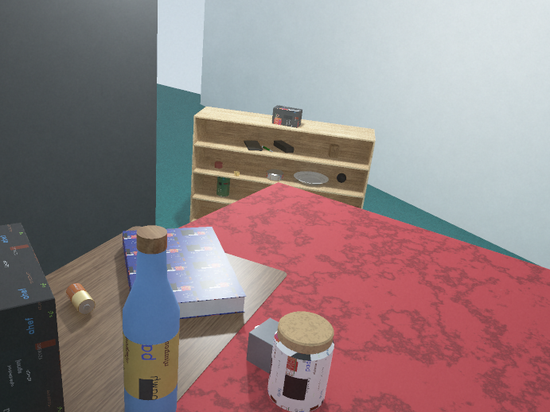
[request] Compute the depth of the bottle located at (x=150, y=335) in camera coordinates.
1: 88 in
2: 43 in
3: 21 in
4: 180 in
[reply] 3
[request] How far is it from the jar located at (x=301, y=361) over to the box located at (x=17, y=340)?
1: 4 in
2: 8 in
3: 12 in
4: 6 in
[reply] 3
[request] Of the two, the jar located at (x=301, y=361) and the battery located at (x=80, y=298), which one is farther back?
1: the battery
2: the jar
[reply] 1
[request] Does the point at (x=413, y=319) or the box located at (x=17, y=340) sit farther from the camera?
1: the box located at (x=17, y=340)
2: the point at (x=413, y=319)
[reply] 2
